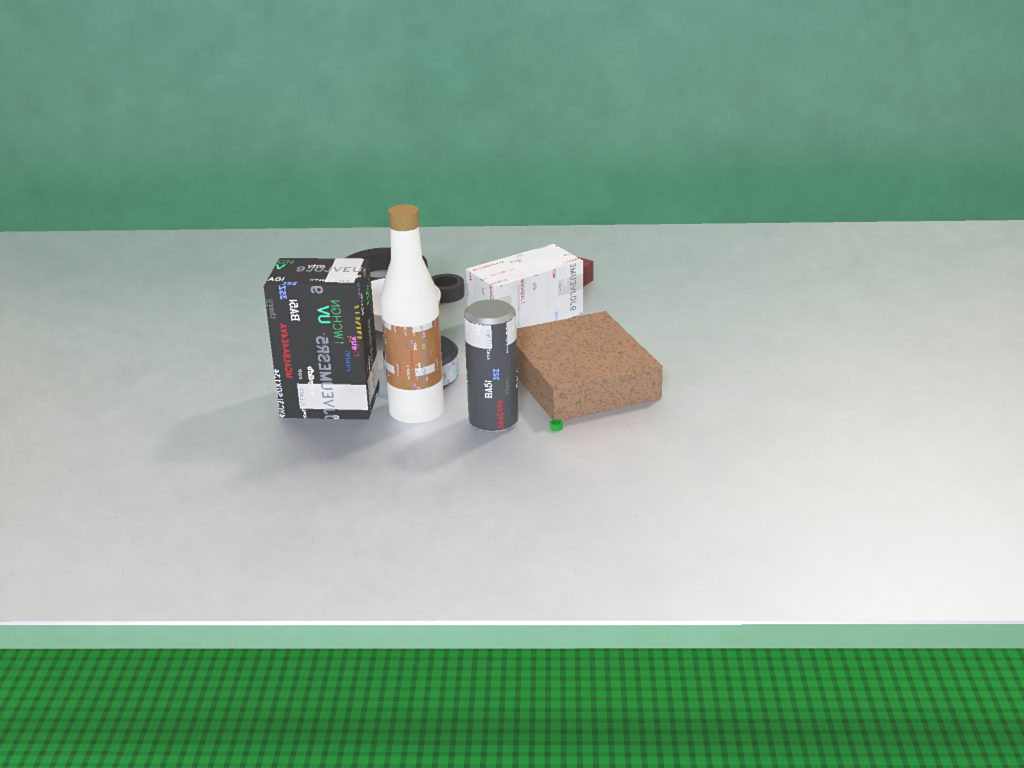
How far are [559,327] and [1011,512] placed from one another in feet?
1.733

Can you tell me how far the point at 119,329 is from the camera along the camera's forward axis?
5.447 ft

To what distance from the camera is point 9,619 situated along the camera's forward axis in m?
1.173

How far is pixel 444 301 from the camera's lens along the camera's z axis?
1702mm

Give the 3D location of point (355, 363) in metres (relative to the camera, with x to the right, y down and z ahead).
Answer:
(-0.164, -0.022, 1.422)

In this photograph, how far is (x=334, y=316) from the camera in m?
1.397

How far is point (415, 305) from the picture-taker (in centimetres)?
138.1

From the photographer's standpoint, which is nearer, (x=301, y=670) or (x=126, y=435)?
(x=126, y=435)

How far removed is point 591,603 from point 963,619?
31.3 centimetres

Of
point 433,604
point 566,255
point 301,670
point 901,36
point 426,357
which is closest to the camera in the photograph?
point 433,604

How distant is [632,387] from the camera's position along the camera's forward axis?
145.8 cm

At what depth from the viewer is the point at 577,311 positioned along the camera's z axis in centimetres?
166.1

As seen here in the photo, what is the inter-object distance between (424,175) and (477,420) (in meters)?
0.734

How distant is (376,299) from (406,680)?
2.893 ft

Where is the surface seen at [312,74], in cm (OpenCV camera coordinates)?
(-29.2, -45.3, 198.4)

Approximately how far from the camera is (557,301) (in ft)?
5.367

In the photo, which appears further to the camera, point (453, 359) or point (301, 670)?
point (301, 670)
